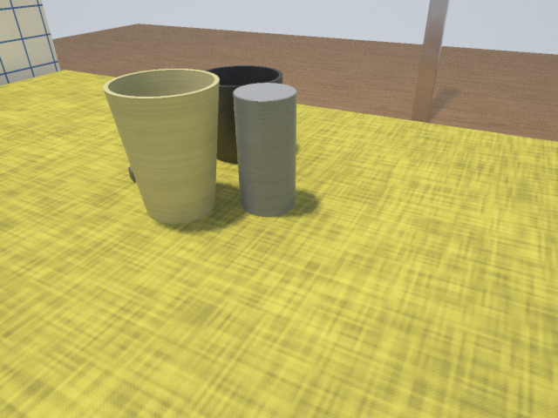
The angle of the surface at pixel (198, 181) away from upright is 7°.
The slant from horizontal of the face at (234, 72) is 89°.
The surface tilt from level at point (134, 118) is 83°.
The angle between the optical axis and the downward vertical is 59°.
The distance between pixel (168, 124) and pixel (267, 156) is 69 millimetres.
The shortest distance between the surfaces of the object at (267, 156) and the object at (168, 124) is 10 millimetres.
